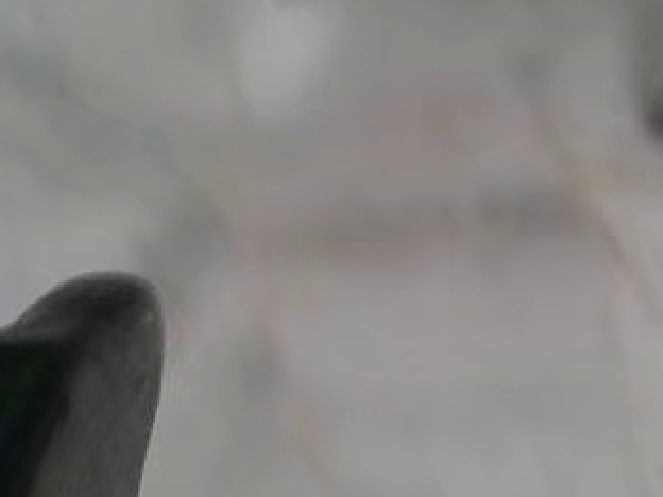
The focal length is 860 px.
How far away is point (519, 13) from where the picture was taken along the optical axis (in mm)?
858

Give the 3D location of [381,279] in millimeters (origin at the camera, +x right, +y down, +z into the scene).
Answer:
(42, 27, 783)

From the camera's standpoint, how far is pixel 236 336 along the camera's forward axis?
757 millimetres

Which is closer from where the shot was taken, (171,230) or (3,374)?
(3,374)

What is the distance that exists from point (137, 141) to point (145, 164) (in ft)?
0.083

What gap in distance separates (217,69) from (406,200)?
22.3cm

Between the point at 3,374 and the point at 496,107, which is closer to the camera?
the point at 3,374

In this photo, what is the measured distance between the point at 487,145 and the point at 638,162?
143 millimetres

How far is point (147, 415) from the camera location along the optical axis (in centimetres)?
9.2

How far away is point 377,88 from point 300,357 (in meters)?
0.274

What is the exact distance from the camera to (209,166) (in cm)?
81.5

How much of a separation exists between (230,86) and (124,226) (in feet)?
0.558

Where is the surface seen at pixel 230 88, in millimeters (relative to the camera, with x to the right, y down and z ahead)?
(-100, -154, 839)

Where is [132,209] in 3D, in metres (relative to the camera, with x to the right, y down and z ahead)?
(-0.187, -0.037, 0.799)

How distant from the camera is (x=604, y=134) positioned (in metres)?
0.827

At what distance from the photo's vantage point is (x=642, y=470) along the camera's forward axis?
686mm

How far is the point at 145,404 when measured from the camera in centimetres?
9.2

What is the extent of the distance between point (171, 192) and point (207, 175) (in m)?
0.037

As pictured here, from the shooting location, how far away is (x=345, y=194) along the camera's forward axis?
0.810 m

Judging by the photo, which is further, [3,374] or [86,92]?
[86,92]

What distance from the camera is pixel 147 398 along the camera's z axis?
0.093 m
